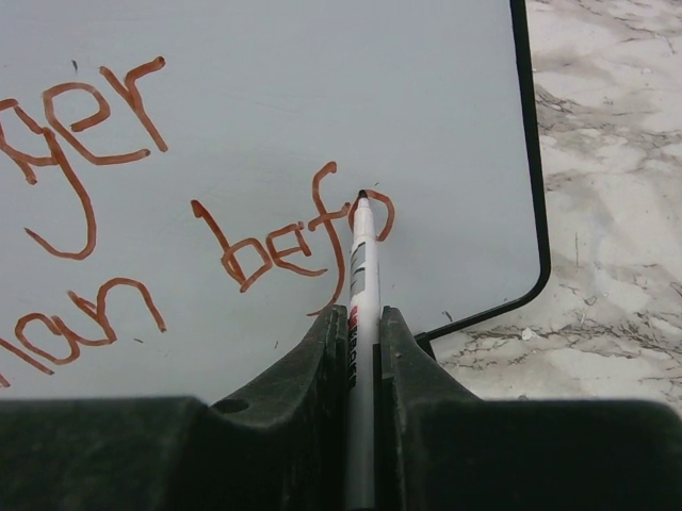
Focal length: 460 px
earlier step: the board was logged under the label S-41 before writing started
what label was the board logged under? the board was logged under the label S-41.
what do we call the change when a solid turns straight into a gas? sublimation
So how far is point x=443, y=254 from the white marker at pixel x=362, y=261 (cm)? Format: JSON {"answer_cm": 7.2}
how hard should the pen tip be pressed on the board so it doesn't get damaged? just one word lightly
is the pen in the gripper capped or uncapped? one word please uncapped
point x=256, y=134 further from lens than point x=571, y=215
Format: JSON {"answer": false}
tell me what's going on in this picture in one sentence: a dark gripper is holding a white marker against a whiteboard with reddish-brown handwriting on it, and the board is lying on a marbled surface.
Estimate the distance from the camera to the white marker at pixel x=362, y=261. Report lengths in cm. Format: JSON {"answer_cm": 16.4}
